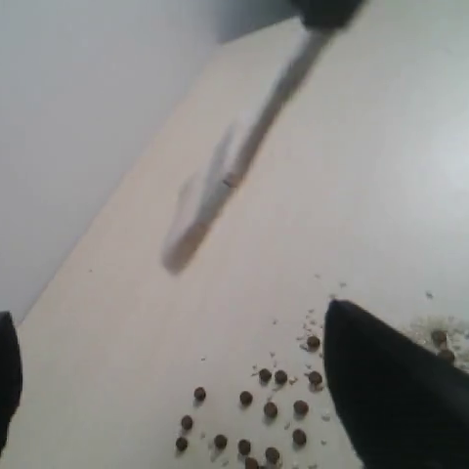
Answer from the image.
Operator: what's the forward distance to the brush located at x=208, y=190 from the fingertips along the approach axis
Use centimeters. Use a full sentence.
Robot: The approach depth from the fingertips to the brush located at x=208, y=190 is about 39.4 cm.
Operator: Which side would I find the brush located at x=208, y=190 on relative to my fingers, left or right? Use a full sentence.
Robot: For alignment with the brush located at x=208, y=190, the direction of travel is right.
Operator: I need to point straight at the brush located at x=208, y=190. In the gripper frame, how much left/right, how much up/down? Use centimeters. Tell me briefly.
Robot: Go 4.6 cm to the right and 8.7 cm down.
